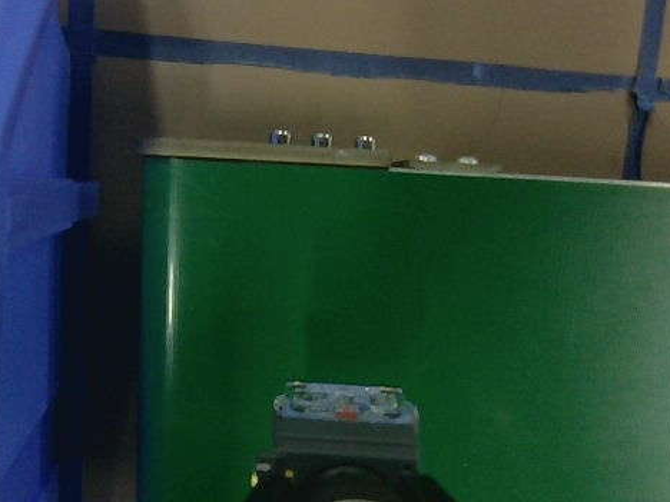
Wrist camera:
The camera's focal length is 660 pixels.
point (x=201, y=399) vs point (x=385, y=449) nearer: Point (x=385, y=449).
point (x=89, y=399) z distance from camera: 269 mm.
point (x=666, y=19) depth from viewpoint: 301 mm.
point (x=185, y=196) depth (from camera): 207 mm.
true distance point (x=278, y=2) to point (x=385, y=449): 185 mm.
